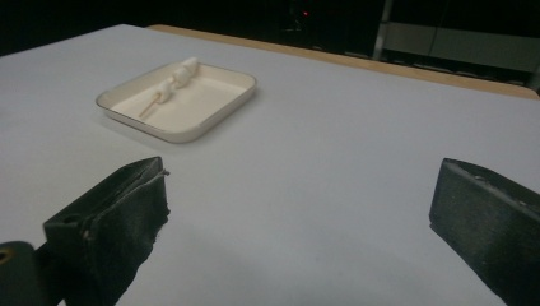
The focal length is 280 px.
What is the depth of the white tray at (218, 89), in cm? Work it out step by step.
Actual size ≈ 15.9 cm
Edge pixels: (127, 124), (245, 74)
Size in pixels = √((245 - 127)² + (124 - 74)²) = 128 px
Distance from the camera = focal length · actual size / size in pixels = 280 · 15.9 / 128 = 34.8 cm
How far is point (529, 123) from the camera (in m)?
0.298
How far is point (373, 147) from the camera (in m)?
0.270
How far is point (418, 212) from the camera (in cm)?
20.8
